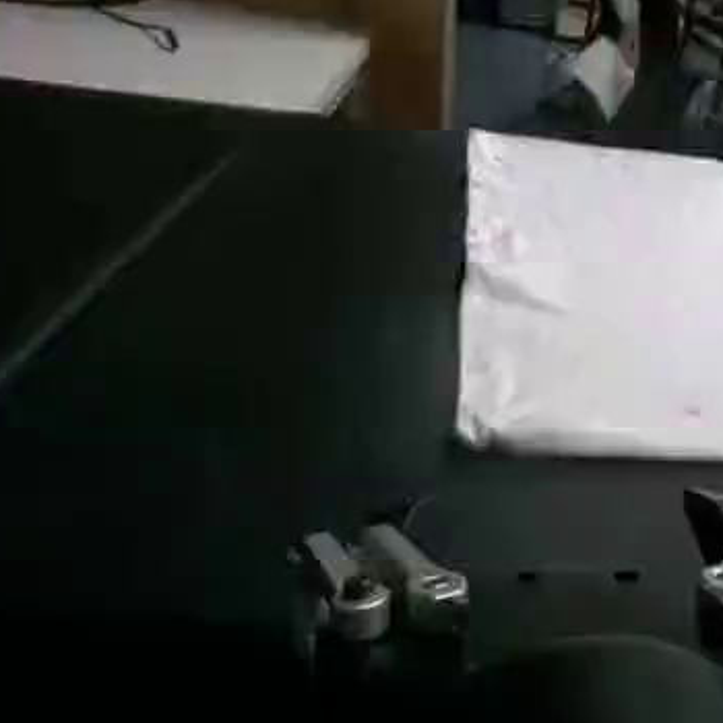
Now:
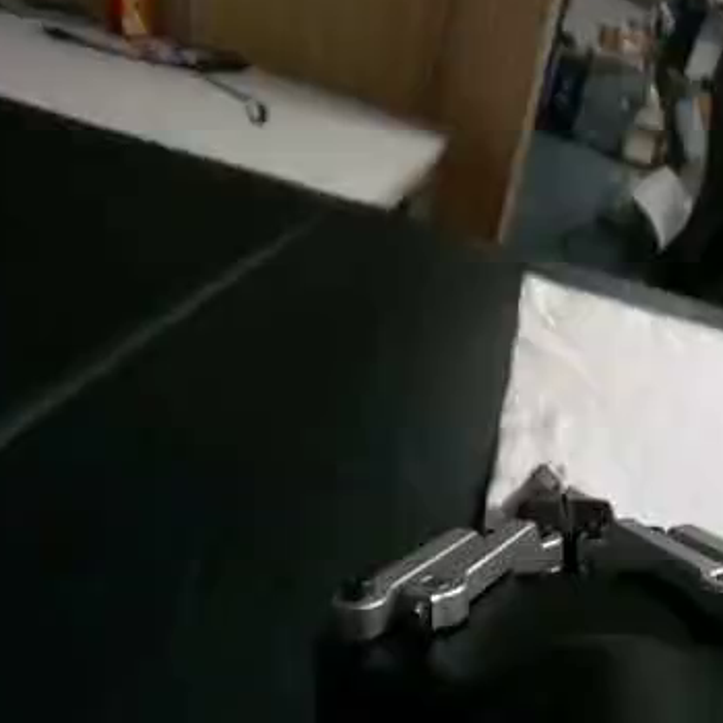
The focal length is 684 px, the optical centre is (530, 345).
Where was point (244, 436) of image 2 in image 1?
[232, 337]
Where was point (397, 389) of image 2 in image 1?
[368, 275]
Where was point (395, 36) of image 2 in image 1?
out of view
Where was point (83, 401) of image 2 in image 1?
[71, 331]
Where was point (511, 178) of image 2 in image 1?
[443, 67]
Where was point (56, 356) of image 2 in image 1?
[32, 297]
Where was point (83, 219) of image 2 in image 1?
[18, 170]
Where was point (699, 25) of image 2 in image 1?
out of view
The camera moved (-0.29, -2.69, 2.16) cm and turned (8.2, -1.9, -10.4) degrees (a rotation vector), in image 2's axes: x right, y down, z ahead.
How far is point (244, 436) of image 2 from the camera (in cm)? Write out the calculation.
Same point in image 1: (232, 337)
Lens distortion: small
Without the rotation = (232, 337) rotated by (-8.2, 1.9, 10.4) degrees = (255, 383)
Parallax in y = 383 − 436 = -53 px
Pixels from centre = 383 − 345 = 38 px
Depth = (focal length × move down − pixels from centre × move ahead) ÷ parallax = (684 × (-2.69) − 38 × 2.16) ÷ (-53) = (-1839.96 − 82.08) ÷ (-53) = -1922.04 ÷ (-53) = 36.3 cm
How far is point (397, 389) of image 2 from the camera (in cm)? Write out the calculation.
Same point in image 1: (368, 275)
Lens distortion: small
Without the rotation = (368, 275) rotated by (-8.2, 1.9, 10.4) degrees = (399, 347)
Parallax in y = 347 − 389 = -42 px
Pixels from centre = 347 − 345 = 2 px
Depth = (focal length × move down − pixels from centre × move ahead) ÷ parallax = (684 × (-2.69) − 2 × 2.16) ÷ (-42) = (-1839.96 − 4.32) ÷ (-42) = -1844.28 ÷ (-42) = 43.9 cm
